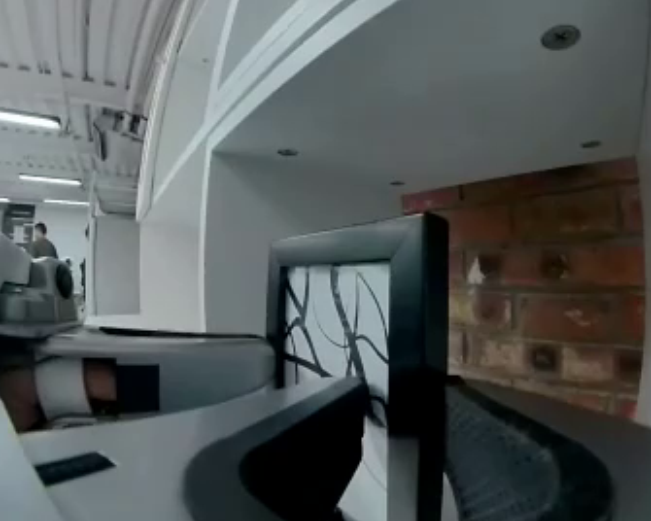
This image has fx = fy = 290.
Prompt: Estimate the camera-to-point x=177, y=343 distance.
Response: about 0.120 meters

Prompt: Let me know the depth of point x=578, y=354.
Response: about 0.244 meters

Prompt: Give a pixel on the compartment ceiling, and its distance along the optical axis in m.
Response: x=513, y=63, 0.085 meters

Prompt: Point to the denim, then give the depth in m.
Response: not in view

